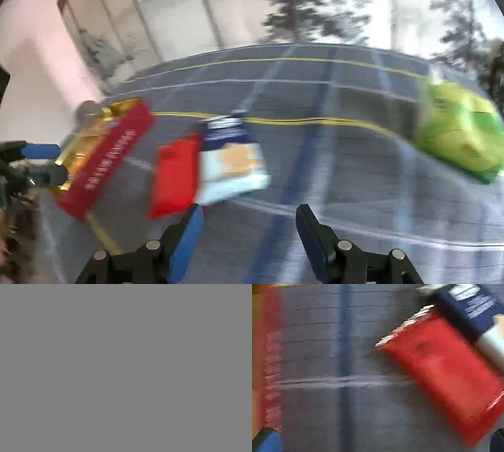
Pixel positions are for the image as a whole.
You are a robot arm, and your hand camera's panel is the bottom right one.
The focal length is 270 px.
How much length does the red packet at (444, 368) have?

~110 millimeters.

If I'm looking through this camera, how far away is the red packet at (444, 368)?

~207 millimeters.

